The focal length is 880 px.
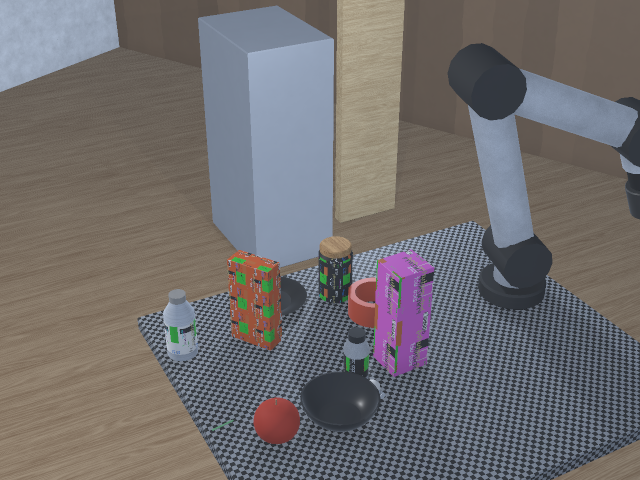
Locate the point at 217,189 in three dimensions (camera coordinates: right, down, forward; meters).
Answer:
(-0.390, -0.192, 3.365)

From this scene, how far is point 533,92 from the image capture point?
153.6 centimetres

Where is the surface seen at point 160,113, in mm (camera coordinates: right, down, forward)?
(-804, -637, 4458)

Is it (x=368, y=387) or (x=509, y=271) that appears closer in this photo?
(x=368, y=387)

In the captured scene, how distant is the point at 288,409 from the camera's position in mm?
1405

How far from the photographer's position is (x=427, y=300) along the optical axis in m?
1.52

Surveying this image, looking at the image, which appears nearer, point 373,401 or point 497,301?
point 373,401

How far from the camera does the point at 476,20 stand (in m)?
3.92

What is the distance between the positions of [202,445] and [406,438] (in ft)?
3.78

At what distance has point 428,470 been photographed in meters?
1.38

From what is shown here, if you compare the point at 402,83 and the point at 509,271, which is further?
the point at 402,83

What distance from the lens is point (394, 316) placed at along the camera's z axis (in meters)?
1.51

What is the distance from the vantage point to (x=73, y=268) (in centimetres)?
323.5

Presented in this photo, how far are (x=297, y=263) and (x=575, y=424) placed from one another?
187.8cm

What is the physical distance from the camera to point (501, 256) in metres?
1.71

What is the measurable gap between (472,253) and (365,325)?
36.0 cm

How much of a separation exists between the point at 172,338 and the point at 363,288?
0.39 metres
